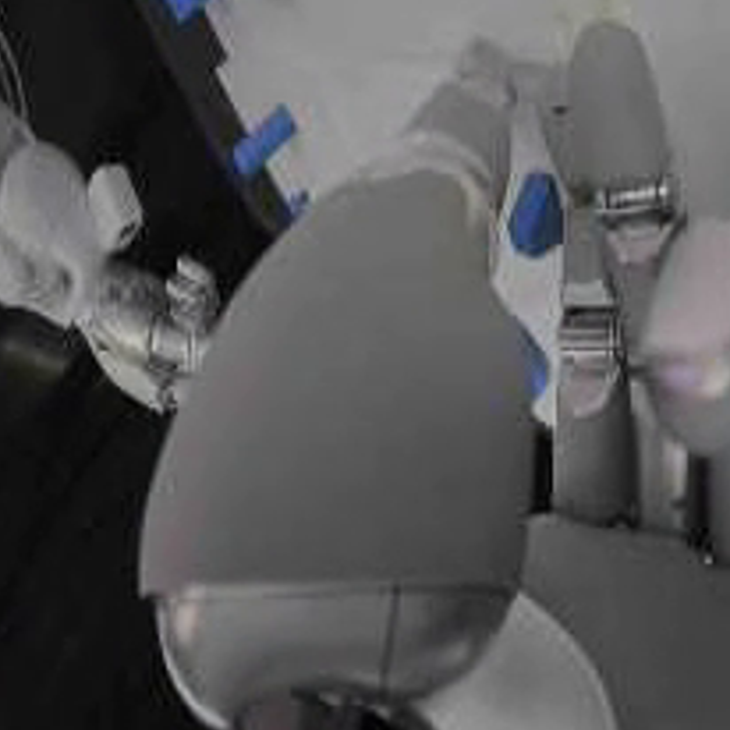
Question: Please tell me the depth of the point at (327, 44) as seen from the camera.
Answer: 20.0 centimeters.

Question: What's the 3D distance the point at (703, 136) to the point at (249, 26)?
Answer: 26.6 centimeters.

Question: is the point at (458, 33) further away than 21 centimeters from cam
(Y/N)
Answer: N.

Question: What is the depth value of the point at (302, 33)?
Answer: 21.4 centimeters.

